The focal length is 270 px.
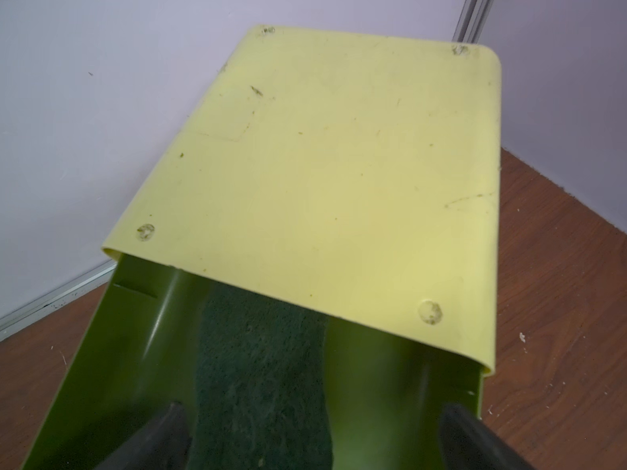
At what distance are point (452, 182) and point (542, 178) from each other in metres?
0.411

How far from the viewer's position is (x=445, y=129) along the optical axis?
0.152 meters

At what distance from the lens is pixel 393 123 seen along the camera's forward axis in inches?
6.18

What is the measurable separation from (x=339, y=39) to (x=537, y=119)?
1.566 ft

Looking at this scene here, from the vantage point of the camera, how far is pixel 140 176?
339 millimetres

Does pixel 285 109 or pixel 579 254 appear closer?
pixel 285 109

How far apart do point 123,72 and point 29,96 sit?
0.255 feet

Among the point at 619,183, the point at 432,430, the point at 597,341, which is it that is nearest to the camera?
the point at 432,430

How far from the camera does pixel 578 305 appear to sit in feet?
1.084

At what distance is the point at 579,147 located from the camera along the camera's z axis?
44.5cm

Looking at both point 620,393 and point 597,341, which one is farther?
point 597,341

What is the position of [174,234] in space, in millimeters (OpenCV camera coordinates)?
(-68, 0, 131)

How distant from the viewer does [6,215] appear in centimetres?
28.4

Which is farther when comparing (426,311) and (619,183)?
(619,183)

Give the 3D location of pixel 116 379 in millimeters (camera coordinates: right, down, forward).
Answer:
(-120, 82, 156)

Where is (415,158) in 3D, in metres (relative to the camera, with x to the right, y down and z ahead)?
(0.054, -0.037, 0.144)

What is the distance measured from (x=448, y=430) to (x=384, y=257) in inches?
2.44

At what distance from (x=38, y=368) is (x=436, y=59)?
0.517 m

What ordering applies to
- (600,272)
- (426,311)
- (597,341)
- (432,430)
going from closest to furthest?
(426,311)
(432,430)
(597,341)
(600,272)

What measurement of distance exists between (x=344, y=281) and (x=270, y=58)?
15.7 centimetres

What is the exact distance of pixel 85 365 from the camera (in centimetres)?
13.9

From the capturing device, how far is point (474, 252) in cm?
11.7

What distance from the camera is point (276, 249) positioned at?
12.4cm
